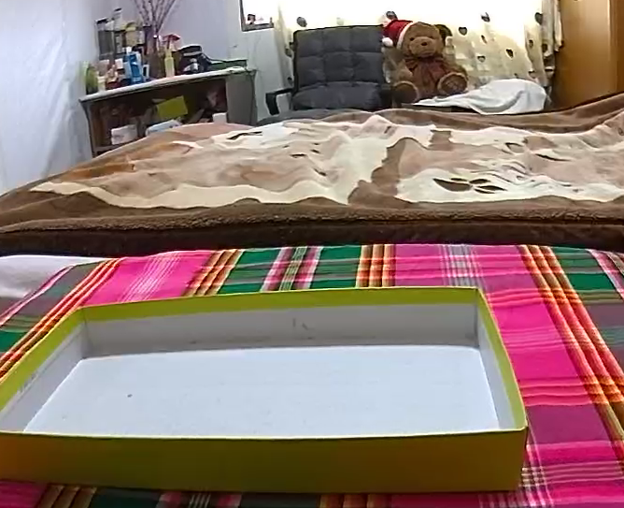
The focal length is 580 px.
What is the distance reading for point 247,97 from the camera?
2.649 metres

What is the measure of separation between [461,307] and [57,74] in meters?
2.443

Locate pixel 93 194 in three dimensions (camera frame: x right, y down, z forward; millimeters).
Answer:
(-381, -119, 963)

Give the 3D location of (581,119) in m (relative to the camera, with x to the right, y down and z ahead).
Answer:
(0.892, -0.500, 1.782)

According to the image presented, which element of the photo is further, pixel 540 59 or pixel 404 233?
pixel 540 59

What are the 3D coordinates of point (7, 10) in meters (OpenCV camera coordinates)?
(-1.183, -1.021, 1.897)

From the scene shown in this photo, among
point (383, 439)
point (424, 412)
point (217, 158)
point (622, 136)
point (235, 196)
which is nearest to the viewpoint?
point (383, 439)

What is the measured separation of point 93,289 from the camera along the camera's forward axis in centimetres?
50.9

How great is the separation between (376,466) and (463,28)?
2.705 meters

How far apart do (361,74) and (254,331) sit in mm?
2368

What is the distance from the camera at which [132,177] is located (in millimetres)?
1085

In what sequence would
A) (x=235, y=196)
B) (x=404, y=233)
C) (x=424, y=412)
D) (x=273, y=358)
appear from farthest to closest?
(x=235, y=196), (x=404, y=233), (x=273, y=358), (x=424, y=412)

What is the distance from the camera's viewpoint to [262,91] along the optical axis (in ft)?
9.215

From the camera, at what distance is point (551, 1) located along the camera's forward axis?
7.749 feet

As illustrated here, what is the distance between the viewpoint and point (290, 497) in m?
0.235

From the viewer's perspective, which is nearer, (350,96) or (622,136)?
(622,136)

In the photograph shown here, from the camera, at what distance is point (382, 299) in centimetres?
35.8

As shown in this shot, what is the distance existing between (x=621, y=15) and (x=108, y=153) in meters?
1.738

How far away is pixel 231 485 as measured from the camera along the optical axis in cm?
23.7

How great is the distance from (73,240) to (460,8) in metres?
2.365

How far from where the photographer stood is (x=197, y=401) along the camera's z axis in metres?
0.311

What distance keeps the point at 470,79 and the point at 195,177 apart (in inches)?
73.81

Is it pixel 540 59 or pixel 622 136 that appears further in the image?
pixel 540 59
